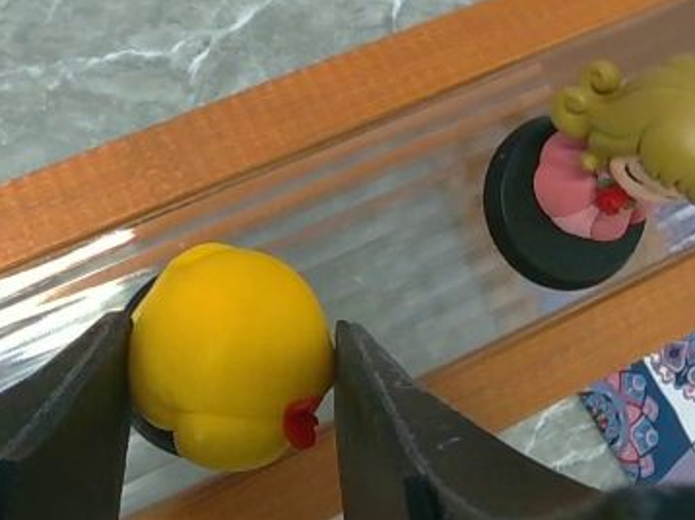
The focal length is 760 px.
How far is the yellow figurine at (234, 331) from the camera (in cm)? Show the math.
Actual size ≈ 4.0 cm
Opposite edges: (208, 466), (251, 251)
Size in pixels = √((251 - 208)² + (466 - 251)²) = 219 px
Distance = focal length × actual size / size in pixels = 760 × 4.0 / 219 = 13.9 cm
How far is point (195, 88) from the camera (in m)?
0.485
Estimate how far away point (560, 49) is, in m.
0.205
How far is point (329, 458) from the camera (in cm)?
18.4
